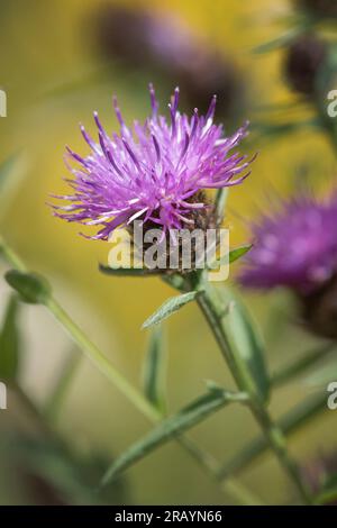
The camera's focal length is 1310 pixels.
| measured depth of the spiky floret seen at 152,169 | 20 cm |
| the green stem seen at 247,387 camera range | 22 cm |
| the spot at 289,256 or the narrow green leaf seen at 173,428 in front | the narrow green leaf seen at 173,428 |
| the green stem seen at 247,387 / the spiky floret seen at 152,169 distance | 4 cm |
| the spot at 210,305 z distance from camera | 21 cm |
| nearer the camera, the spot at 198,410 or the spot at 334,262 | the spot at 198,410 |
